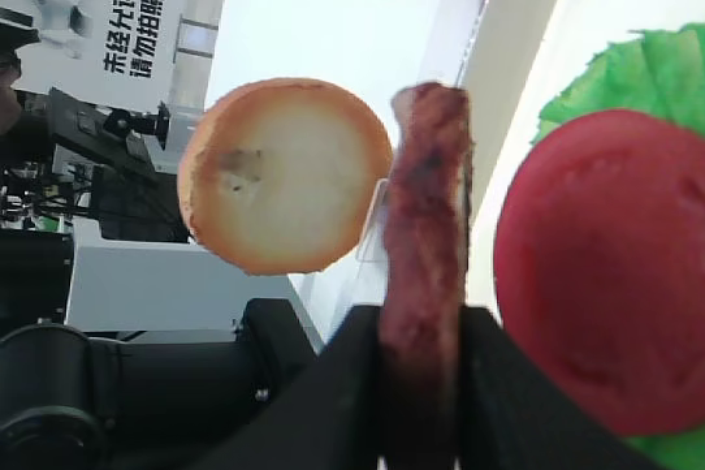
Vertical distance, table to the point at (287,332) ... 0.0 centimeters
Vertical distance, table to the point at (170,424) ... 7.3 centimeters
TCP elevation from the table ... 9.1 centimeters
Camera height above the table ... 15.6 centimeters
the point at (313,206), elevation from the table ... 4.4 centimeters
